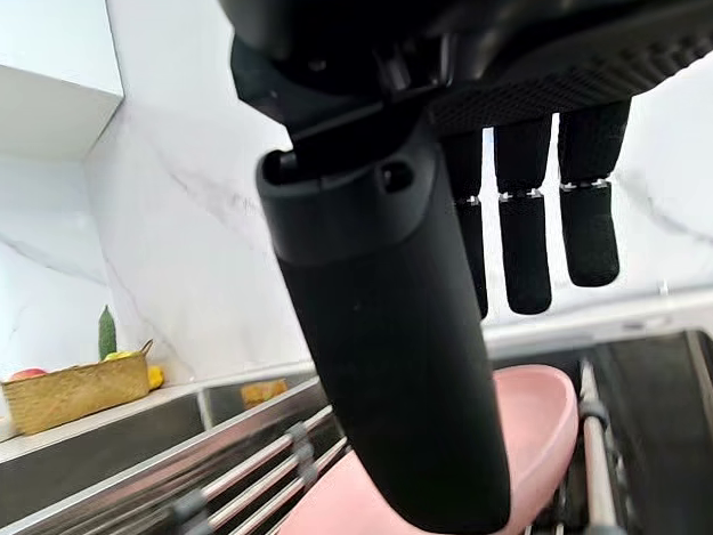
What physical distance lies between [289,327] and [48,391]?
44.6 cm

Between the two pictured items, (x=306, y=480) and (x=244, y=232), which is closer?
(x=306, y=480)

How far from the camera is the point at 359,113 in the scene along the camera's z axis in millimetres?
50

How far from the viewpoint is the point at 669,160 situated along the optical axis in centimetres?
33.8

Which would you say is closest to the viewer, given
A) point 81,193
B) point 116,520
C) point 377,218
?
point 377,218

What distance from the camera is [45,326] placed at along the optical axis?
30.50 inches

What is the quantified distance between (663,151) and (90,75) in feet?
3.404

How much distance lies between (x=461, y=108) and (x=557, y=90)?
17 millimetres

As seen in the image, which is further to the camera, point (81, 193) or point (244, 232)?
point (81, 193)

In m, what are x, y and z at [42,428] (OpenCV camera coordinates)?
(-0.533, 0.274, 0.575)

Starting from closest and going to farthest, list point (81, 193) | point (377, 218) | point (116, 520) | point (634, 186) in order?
point (377, 218), point (116, 520), point (634, 186), point (81, 193)

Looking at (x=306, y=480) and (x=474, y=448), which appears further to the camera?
(x=306, y=480)

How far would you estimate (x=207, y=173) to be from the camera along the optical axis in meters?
0.633

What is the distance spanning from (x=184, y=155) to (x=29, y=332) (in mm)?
567

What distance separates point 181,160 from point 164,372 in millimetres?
422

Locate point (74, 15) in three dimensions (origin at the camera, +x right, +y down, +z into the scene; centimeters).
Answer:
(-62.2, -55.7, 75.6)

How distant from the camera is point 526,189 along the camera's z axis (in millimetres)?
129

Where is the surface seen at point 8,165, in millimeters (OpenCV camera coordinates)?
(-828, -242, 816)

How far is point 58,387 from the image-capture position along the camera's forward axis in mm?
600

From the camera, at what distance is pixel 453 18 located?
44 millimetres

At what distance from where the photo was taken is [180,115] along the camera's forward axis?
26.31 inches

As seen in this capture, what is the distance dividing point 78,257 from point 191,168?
0.376 metres

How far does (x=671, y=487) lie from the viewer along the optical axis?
0.595 feet
